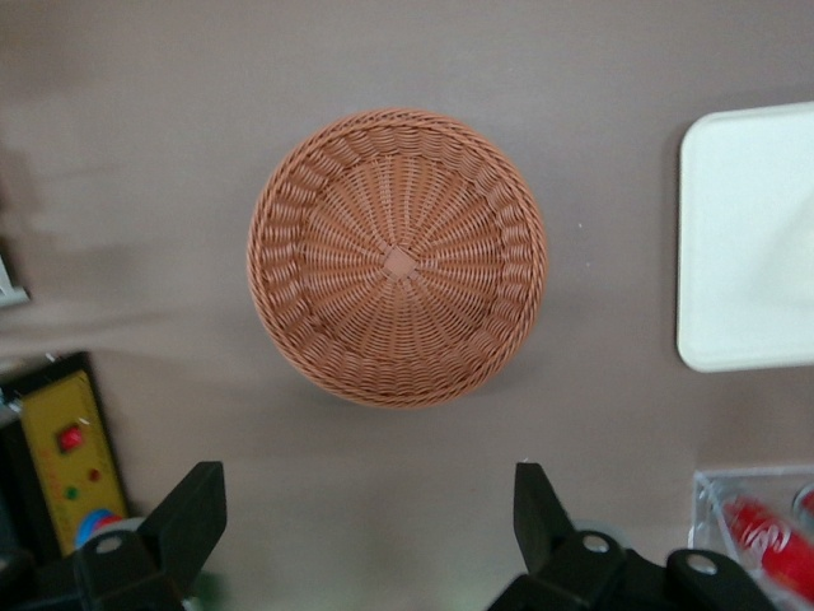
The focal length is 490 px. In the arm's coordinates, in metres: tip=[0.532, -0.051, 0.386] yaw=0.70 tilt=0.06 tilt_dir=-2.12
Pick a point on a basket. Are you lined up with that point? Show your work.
Basket: at (396, 253)
Spot straight below the gripper: (417, 296)
Offset right in the picture ≈ -0.022 m
Offset up in the picture ≈ 0.046 m
Picture right, in the arm's axes = (cos(yaw), sin(yaw)) = (cos(0.70), sin(0.70)) = (0.765, 0.644)
Picture up, in the arm's axes = (-sin(yaw), cos(yaw)) = (-0.644, 0.765)
Move = offset right × picture right + offset up × picture up = -0.022 × (0.765, 0.644) + 0.046 × (-0.644, 0.765) = (-0.046, 0.021) m
Goal = tip + move = (0.532, -0.051) + (-0.046, 0.021) = (0.486, -0.030) m
Distance to move = √((-0.046)² + 0.021²) = 0.051 m
Lined up (within 0.02 m)? 0.051 ≥ 0.02, so no
